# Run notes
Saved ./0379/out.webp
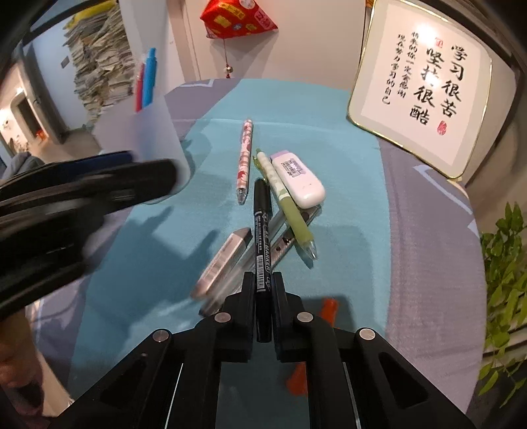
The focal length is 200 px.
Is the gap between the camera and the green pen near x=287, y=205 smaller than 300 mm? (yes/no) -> yes
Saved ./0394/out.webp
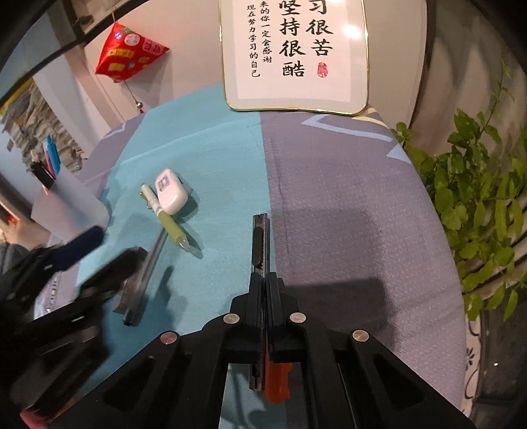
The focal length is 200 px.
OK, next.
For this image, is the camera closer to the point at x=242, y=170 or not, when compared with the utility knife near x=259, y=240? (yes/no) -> no
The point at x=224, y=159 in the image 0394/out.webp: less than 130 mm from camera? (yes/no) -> no
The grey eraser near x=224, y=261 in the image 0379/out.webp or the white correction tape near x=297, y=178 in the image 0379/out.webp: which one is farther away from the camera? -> the white correction tape
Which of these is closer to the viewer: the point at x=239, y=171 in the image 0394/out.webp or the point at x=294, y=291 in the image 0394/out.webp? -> the point at x=294, y=291 in the image 0394/out.webp
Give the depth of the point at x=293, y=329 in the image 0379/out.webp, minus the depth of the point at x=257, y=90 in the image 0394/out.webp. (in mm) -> -152 mm
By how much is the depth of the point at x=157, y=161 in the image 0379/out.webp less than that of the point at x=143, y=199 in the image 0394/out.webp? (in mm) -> 122 mm
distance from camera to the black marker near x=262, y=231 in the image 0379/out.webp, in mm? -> 141 mm
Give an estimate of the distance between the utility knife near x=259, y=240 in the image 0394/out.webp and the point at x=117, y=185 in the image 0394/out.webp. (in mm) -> 239 mm
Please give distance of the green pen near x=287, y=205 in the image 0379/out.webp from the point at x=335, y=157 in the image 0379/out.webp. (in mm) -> 99 mm
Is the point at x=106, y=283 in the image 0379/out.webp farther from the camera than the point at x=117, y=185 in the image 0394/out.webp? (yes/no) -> no
